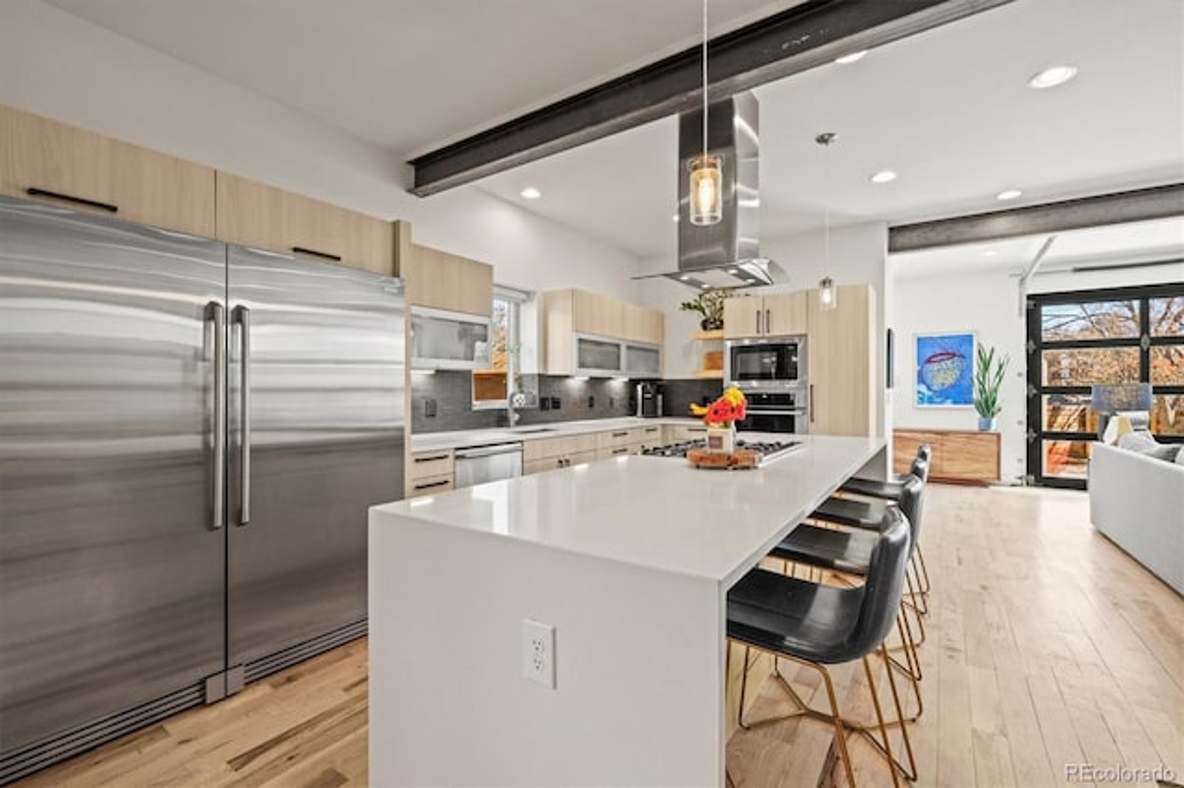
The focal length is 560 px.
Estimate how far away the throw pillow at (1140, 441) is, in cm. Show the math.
Opposite edges: (1119, 436), (1159, 445)
Physical span ≈ 31.9 cm
Span in the image = √((1159 − 1119)² + (445 − 436)²) = 41 px
Distance = focal length × physical span ÷ span in the image = 560 × 31.9 ÷ 41 = 435.7 cm
